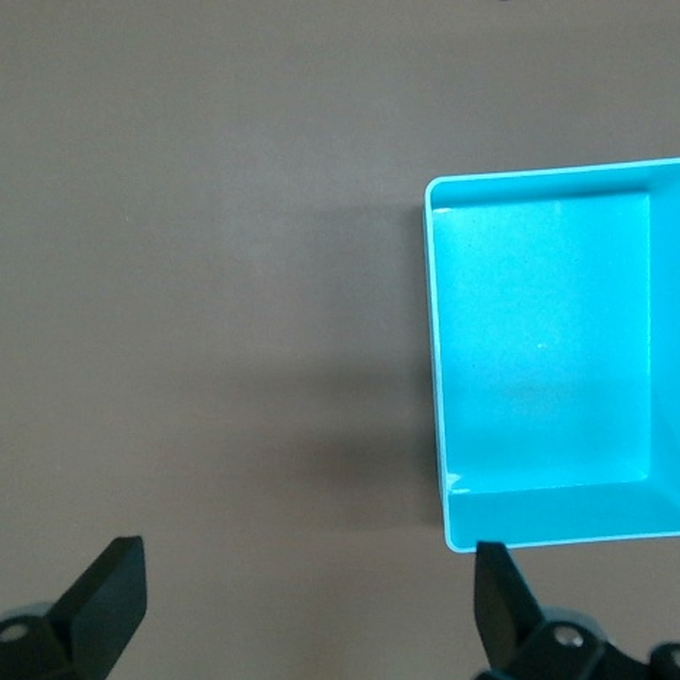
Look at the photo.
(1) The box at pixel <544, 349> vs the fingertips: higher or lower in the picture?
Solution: The box at pixel <544, 349> is higher in the picture.
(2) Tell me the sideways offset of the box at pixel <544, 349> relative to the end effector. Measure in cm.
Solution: My estimate is 20.6cm to the right.
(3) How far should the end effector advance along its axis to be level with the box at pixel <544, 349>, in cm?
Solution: Around 39.9cm forward.
